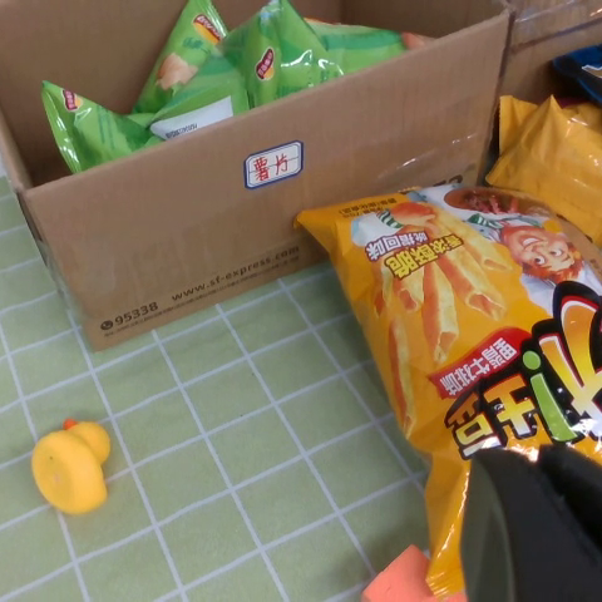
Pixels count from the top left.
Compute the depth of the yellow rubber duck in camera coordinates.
42.5 centimeters.

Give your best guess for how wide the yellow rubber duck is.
4.2 centimeters.

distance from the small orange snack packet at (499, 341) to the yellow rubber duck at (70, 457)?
23.8 centimeters.

